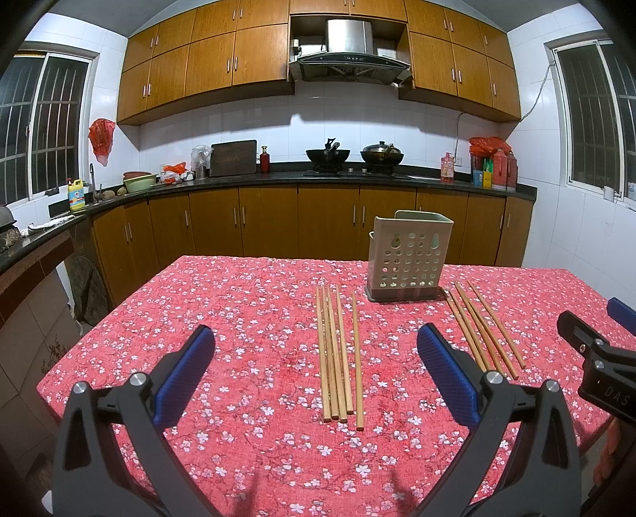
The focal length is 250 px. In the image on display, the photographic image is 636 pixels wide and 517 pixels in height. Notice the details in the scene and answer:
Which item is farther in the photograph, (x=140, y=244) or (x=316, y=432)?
(x=140, y=244)

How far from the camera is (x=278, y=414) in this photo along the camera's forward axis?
8.11 inches

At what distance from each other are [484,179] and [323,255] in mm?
1612

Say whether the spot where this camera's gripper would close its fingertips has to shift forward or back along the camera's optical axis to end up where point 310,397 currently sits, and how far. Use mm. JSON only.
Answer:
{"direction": "forward", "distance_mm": 98}

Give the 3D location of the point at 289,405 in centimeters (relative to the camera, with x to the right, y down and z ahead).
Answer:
(-2.8, 14.9, 21.8)

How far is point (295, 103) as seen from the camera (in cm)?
176.8

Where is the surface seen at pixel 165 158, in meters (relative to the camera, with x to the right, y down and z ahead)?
(-1.496, -0.999, 1.918)

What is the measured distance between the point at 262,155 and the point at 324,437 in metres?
2.028

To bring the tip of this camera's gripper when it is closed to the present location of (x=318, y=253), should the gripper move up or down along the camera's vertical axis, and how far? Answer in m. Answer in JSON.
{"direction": "up", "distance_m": 0.077}

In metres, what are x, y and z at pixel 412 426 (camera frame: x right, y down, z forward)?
(0.094, 0.163, 0.185)

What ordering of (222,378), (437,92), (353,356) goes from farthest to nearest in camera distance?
(437,92) → (353,356) → (222,378)

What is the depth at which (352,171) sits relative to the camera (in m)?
1.708

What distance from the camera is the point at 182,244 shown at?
5.307ft

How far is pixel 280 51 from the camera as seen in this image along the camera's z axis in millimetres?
1280

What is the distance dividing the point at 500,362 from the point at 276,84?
6.498 ft

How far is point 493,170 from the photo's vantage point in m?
1.627

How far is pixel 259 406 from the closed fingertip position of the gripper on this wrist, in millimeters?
154

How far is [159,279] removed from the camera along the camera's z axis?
1.525ft

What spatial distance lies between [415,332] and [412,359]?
0.058m

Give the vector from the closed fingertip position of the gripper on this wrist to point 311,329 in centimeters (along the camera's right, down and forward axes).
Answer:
(-0.8, 6.6, 20.9)

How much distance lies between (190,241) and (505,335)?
1815mm

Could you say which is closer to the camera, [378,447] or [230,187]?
[378,447]

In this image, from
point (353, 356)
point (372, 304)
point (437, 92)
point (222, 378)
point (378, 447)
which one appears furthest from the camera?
point (437, 92)

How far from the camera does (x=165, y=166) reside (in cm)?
185.0

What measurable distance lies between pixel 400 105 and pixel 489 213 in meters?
1.173

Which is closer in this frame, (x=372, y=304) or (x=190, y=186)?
(x=372, y=304)

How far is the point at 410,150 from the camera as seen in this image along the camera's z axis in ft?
6.181
